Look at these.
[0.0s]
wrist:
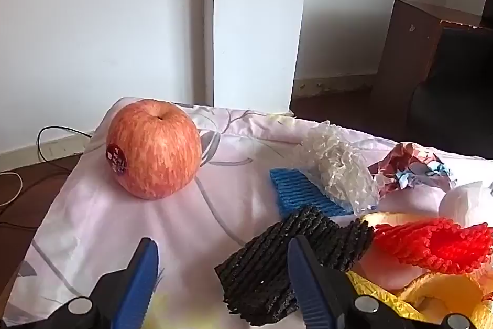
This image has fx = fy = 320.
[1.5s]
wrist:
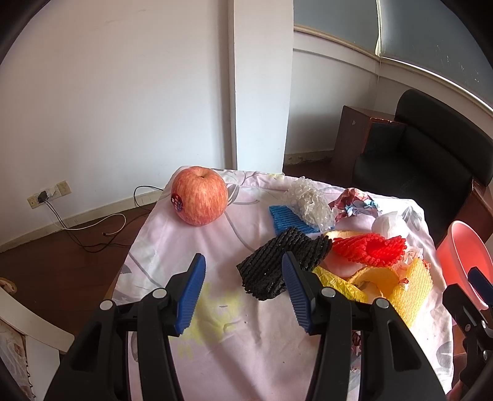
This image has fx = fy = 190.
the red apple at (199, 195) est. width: 7.7 cm
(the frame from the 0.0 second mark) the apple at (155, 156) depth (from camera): 23.8 cm
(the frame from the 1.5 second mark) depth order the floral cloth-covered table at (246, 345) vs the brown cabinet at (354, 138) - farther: the brown cabinet
